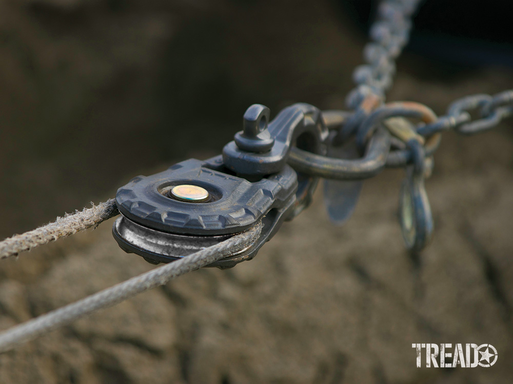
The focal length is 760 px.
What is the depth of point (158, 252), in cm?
49.5
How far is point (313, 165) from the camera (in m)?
0.602
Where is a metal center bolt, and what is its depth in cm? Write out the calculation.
Location: (190, 193)
Edges: (170, 191), (210, 196)
Apparent span = √((210 − 170)² + (196 − 191)²) = 40 px
True span ≈ 2.7 cm
Depth = focal length × true span / apparent span = 760 × 2.7 / 40 = 51.3 cm
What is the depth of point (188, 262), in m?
0.474
